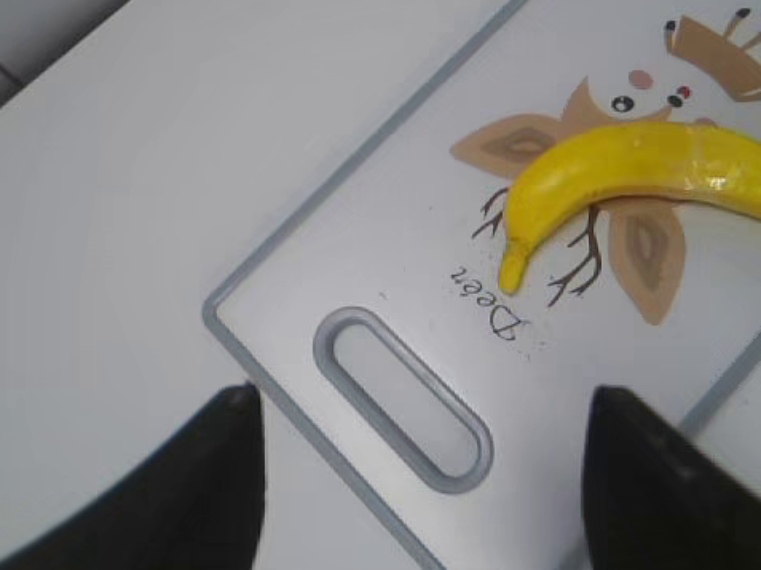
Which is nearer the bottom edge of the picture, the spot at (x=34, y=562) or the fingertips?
The spot at (x=34, y=562)
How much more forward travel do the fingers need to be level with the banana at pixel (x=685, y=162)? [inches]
10.3 inches
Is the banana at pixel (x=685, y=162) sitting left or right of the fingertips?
Right
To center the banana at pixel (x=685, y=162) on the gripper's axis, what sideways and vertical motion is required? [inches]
Right 5.0 inches / down 0.9 inches
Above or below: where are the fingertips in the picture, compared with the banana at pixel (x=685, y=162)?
Below
